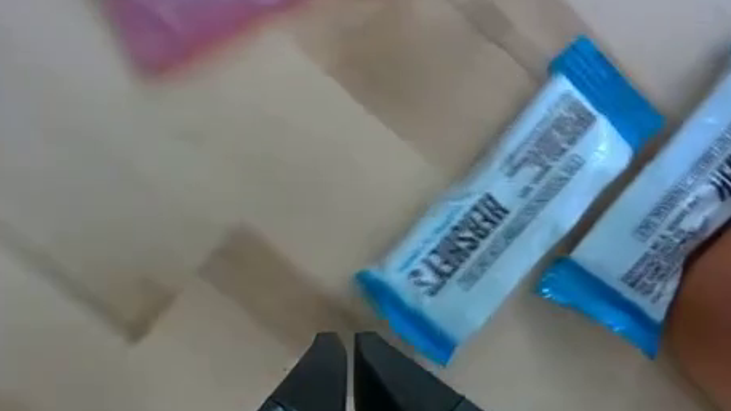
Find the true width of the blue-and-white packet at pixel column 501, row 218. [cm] Approximately 2.9 cm
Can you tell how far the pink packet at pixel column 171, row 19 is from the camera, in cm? Approximately 13.2 cm
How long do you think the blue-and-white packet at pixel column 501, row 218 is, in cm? Approximately 8.8 cm
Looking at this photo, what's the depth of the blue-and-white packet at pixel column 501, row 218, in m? Approximately 0.134 m
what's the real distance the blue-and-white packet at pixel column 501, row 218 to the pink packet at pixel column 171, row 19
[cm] Approximately 9.8 cm
